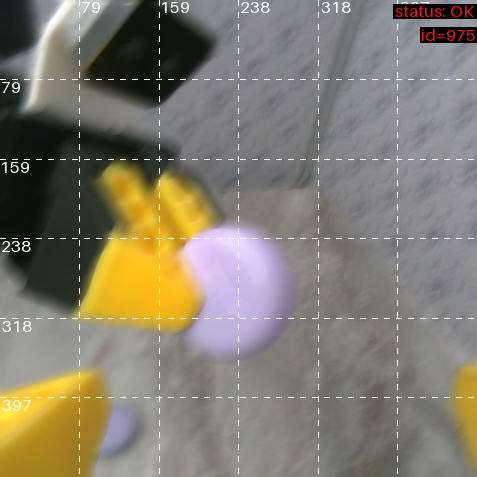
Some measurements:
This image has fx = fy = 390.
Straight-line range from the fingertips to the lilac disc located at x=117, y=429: fourteen inches.
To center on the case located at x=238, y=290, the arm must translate left.
